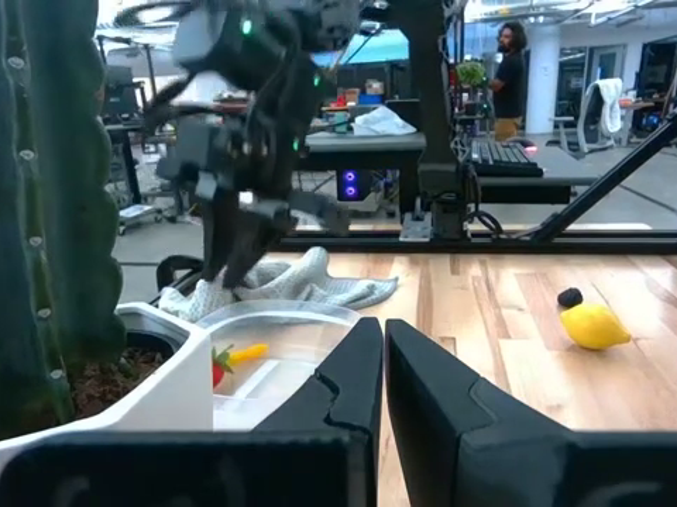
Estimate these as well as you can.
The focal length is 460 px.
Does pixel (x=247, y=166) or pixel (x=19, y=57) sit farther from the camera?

pixel (x=247, y=166)

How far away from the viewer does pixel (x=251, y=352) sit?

49.5 cm

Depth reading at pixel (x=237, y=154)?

37.4 cm

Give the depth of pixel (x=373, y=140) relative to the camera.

128.8 cm

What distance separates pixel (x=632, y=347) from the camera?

48.3 cm

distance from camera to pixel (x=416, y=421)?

7.4 cm

